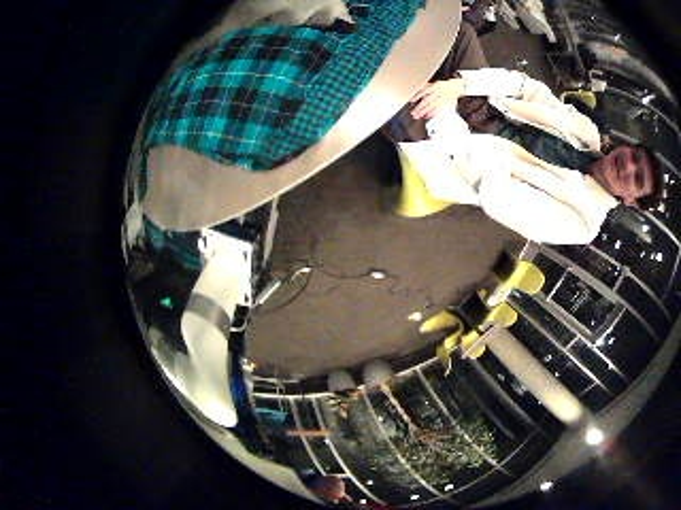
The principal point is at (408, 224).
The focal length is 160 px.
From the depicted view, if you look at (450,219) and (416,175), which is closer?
(416,175)

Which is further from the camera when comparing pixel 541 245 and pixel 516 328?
pixel 516 328

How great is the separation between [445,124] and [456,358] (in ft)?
14.83

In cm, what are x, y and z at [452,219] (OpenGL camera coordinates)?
(41.1, 4.3, -147.9)

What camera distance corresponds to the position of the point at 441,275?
178.9cm

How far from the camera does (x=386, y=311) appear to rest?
1.62m

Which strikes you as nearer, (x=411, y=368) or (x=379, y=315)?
(x=379, y=315)

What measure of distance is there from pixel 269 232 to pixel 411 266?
1.17 metres

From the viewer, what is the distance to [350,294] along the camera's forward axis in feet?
4.23

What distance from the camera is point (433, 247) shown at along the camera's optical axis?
151.1 centimetres

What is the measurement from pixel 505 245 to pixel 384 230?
211.8 cm

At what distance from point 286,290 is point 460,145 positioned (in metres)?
1.44

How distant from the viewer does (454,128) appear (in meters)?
0.39

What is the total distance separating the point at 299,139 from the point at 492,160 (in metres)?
0.43

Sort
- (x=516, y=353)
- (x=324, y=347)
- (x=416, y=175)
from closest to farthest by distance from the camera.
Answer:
(x=416, y=175)
(x=324, y=347)
(x=516, y=353)

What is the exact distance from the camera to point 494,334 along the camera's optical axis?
8.500ft

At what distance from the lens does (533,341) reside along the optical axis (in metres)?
2.65

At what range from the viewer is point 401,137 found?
0.46 meters

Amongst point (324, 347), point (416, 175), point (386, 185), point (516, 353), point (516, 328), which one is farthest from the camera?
point (516, 328)

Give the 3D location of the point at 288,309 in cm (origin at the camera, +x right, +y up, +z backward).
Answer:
(-103.5, -72.9, -106.0)

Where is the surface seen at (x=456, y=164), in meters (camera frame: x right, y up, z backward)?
(0.136, 0.170, -0.428)

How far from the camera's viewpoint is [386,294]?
1.49 meters

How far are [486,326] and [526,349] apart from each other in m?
1.06
